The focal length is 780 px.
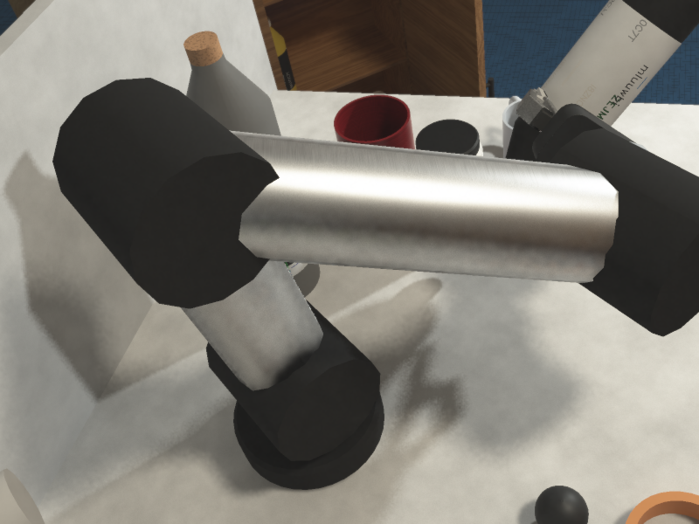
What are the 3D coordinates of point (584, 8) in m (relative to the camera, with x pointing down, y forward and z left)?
(-0.809, 2.481, -0.751)

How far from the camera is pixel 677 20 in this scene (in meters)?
0.674

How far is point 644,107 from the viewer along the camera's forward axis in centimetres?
98.9

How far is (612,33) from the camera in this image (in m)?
0.693

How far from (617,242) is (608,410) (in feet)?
0.833

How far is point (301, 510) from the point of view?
698mm

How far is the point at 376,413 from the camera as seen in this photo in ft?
2.342

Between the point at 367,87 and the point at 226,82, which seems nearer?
the point at 226,82

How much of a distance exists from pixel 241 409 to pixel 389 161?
0.339m

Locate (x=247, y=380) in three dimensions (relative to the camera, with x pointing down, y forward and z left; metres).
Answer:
(0.096, 0.629, 0.082)

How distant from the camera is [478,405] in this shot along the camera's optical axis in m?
0.740

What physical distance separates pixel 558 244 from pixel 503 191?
0.052 metres

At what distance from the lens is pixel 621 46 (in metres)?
0.691

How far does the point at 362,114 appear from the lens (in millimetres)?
932

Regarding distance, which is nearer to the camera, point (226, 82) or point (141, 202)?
point (141, 202)

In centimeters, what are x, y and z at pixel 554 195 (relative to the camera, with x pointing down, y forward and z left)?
(-4.4, 51.3, -13.5)

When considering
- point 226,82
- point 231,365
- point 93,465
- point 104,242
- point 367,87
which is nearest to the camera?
point 104,242

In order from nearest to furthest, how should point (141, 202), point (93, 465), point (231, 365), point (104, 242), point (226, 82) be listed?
point (141, 202) < point (104, 242) < point (231, 365) < point (226, 82) < point (93, 465)

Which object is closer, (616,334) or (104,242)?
(104,242)

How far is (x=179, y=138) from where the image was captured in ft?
1.477

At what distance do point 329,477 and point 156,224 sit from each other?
1.135 feet

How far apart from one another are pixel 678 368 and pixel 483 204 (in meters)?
0.349

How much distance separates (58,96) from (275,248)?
342 mm
